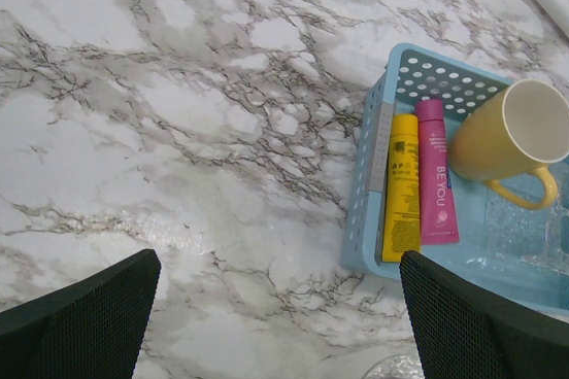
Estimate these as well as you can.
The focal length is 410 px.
If the yellow toothpaste is the target, is a leftward correction in the camera view the wrong move?
Options: yes | no
-> yes
Is a small rightward camera yaw a good way to centre the yellow toothpaste?
Options: yes | no
-> yes
If the next step is backing off from the pink toothpaste tube, which way, left or right in the camera image, should the gripper head?
Options: left | right
-> left
Which way does the pink toothpaste tube travel if it's shoved inward, toward the photo's middle, left or right?
Options: left | right
-> left
If you were aiming the camera, would you swing it left or right to put the basket @ (x=516, y=252) dead centre?
Options: left | right
-> right
